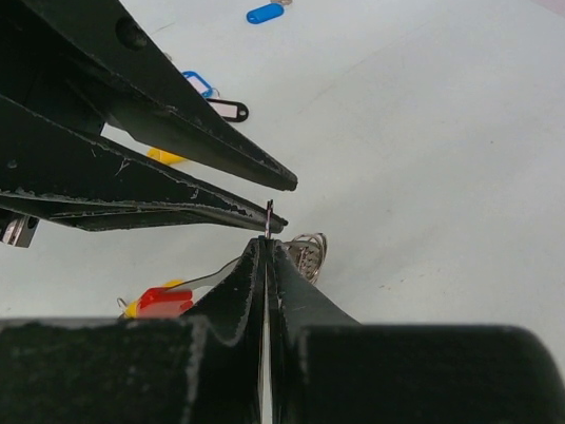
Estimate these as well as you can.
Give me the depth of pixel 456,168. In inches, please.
14.3 in
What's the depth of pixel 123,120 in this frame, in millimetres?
136 mm
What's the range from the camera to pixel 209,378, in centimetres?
4.2 cm
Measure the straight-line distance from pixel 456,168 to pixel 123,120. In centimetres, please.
30.8 cm
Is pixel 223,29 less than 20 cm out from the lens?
No
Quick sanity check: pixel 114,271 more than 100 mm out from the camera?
Yes
